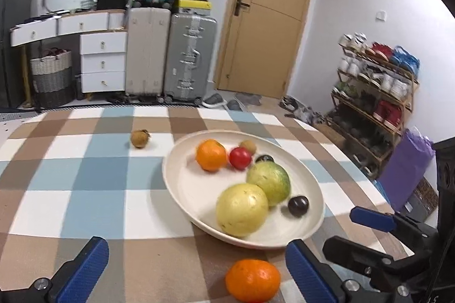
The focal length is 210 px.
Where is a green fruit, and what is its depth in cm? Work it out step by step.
Pixel: (269, 179)
Endpoints: (254, 163), (287, 199)
Size in the image = sqrt((287 - 254)^2 + (199 - 163)^2) = 49 px
True size: about 5.2 cm
Distance = focal length * true size / size in the image = 210 * 5.2 / 49 = 22.3 cm
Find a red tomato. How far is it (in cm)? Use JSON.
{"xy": [240, 158], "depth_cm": 26.7}
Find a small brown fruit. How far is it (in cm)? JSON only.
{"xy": [140, 138], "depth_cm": 28.1}
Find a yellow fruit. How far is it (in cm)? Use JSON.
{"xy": [241, 210], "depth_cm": 17.1}
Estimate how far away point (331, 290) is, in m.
0.060
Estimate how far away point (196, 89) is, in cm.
156.0
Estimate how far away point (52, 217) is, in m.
0.180
